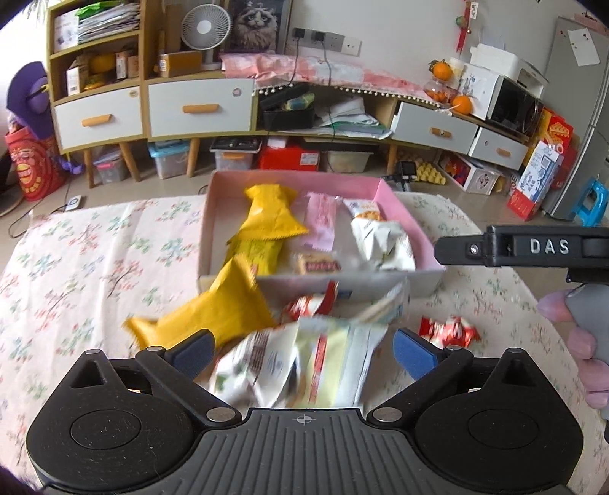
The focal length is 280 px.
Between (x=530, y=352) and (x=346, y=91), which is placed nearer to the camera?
(x=530, y=352)

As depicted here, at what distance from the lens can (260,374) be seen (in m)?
0.184

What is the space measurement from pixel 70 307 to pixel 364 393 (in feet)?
1.008

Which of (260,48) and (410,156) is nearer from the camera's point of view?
(260,48)

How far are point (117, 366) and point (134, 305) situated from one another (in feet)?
0.658

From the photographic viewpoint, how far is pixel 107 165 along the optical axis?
0.867m

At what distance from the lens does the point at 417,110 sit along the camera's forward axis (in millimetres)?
952

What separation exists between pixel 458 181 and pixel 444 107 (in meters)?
0.495

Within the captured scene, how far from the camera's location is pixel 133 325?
0.191m

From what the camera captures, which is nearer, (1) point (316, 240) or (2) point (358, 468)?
(2) point (358, 468)

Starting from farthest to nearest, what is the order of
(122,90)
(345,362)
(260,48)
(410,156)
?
1. (410,156)
2. (260,48)
3. (122,90)
4. (345,362)

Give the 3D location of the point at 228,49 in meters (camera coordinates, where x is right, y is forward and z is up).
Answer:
(-0.304, 0.861, 0.845)

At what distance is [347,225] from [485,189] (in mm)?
1394

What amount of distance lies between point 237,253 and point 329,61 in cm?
97.0

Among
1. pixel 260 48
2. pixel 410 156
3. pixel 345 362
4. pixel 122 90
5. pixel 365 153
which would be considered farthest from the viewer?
pixel 410 156

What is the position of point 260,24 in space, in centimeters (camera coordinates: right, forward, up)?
(-17.5, 81.6, 93.8)

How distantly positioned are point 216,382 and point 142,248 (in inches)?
8.03

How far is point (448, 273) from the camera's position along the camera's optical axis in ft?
1.129

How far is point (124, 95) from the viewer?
2.233 ft

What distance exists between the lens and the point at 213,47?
2.467 feet

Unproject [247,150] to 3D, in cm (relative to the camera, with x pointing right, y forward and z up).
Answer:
(-20.9, 95.2, 40.6)

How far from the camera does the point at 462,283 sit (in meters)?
0.334

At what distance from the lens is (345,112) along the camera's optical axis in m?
0.984
